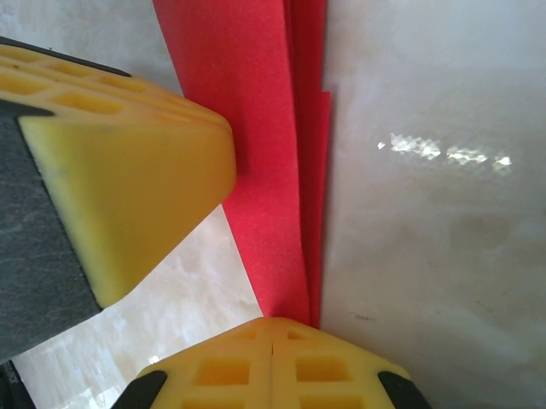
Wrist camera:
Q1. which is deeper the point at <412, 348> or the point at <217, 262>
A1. The point at <217, 262>, I'd say.

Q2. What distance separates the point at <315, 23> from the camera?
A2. Its depth is about 70mm.

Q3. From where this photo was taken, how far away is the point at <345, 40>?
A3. I'd say 70mm.

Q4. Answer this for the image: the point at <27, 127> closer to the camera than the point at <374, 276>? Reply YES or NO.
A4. YES

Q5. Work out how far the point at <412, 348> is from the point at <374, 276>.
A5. About 16mm.

